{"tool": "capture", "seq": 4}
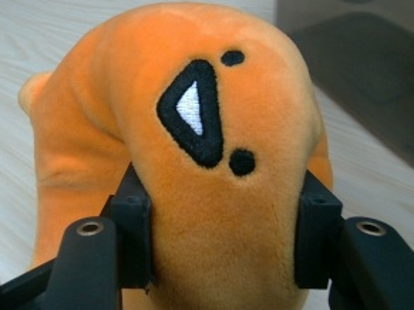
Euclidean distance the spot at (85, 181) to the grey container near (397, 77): 256 millimeters.
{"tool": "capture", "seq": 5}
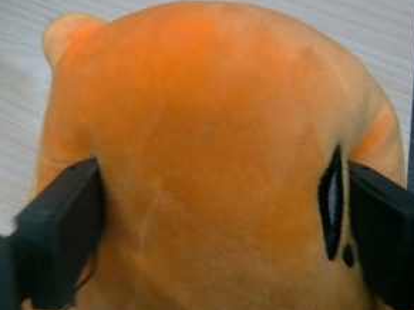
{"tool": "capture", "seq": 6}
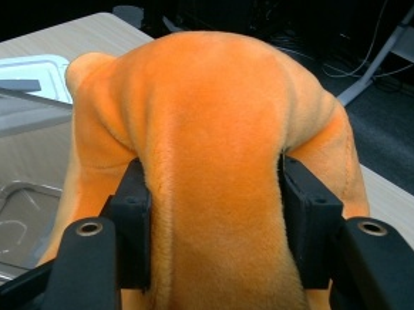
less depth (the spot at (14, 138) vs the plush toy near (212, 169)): The plush toy near (212, 169).
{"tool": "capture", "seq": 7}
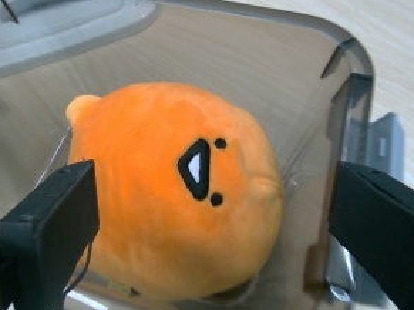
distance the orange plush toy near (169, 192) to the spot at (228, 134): 40 millimeters.
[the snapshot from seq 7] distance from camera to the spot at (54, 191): 77 millimeters.
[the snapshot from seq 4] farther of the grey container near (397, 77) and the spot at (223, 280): The grey container near (397, 77).
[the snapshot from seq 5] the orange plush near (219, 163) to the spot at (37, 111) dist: 147 millimeters.
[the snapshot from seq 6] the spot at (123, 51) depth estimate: 599 millimeters.
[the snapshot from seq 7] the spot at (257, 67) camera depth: 317 millimeters.
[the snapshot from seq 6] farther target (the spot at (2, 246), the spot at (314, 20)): The spot at (314, 20).
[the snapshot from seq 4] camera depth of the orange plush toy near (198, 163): 74 millimeters.
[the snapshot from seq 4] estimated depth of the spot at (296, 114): 76 millimeters.
